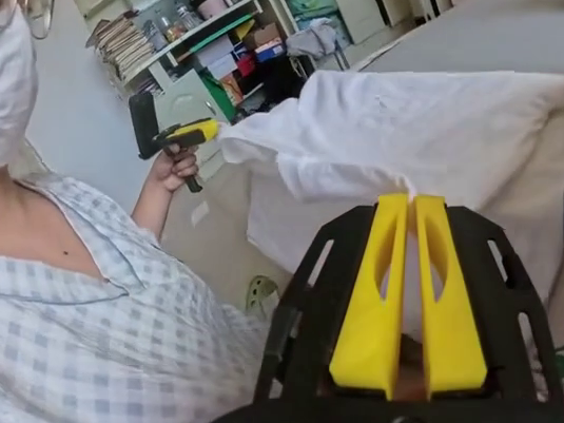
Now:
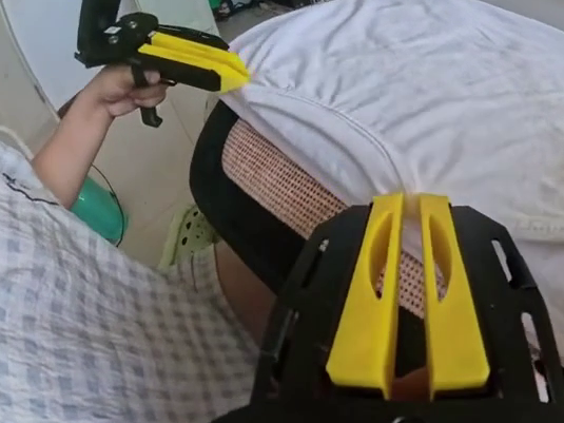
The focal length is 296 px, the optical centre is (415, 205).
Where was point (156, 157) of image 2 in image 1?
[216, 253]
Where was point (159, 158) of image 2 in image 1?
[219, 253]
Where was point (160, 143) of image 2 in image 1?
[217, 241]
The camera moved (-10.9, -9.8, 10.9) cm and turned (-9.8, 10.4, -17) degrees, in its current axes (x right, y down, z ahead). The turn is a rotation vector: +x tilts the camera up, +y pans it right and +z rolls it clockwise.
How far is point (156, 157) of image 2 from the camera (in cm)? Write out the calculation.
Same point in image 1: (216, 253)
Lens distortion: too large to triangulate
Estimated depth ≈ 102.5 cm
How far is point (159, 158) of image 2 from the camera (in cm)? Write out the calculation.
Same point in image 1: (219, 253)
Lens distortion: too large to triangulate
Estimated depth ≈ 101.9 cm
